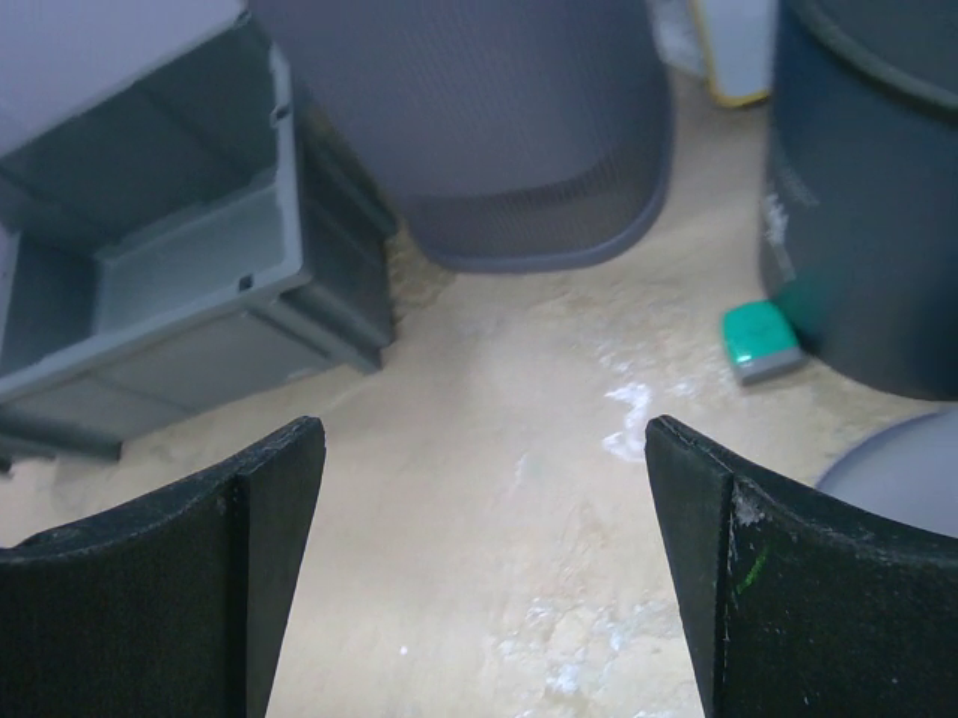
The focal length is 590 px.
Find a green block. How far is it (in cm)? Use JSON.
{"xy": [764, 350], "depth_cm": 39.9}
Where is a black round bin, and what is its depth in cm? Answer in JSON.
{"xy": [859, 202], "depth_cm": 23.2}
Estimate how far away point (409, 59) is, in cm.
32.9
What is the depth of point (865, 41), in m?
0.191
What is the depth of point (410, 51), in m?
0.324
